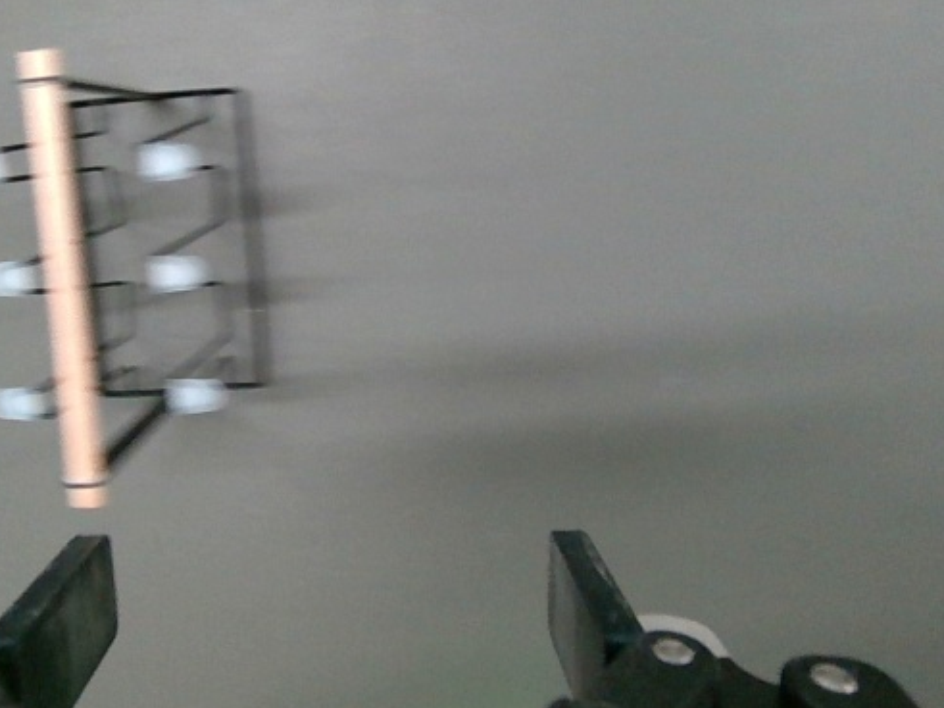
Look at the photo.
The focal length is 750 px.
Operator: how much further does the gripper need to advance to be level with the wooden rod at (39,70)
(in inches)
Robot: Estimated 9.1 inches.
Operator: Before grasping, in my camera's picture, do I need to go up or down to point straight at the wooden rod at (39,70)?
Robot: Up, in the image.
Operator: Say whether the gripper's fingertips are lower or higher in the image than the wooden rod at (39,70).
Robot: In the image, the gripper's fingertips appear lower than the wooden rod at (39,70).
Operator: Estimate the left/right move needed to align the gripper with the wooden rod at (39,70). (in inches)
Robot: 6.5 inches to the left to line up with the wooden rod at (39,70).
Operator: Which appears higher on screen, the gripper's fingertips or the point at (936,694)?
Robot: In the picture, the gripper's fingertips appear higher than the point at (936,694).
